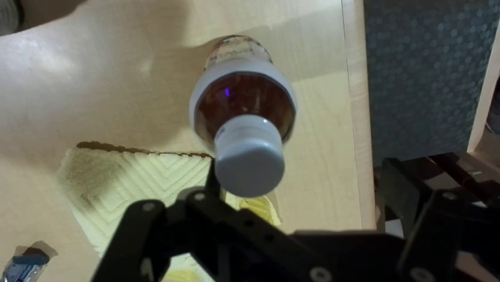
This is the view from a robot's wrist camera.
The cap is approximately 3 centimeters in width.
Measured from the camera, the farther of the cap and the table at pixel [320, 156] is the table.
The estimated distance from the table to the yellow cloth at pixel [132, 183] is 23 centimeters.
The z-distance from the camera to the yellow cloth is 34 centimeters.
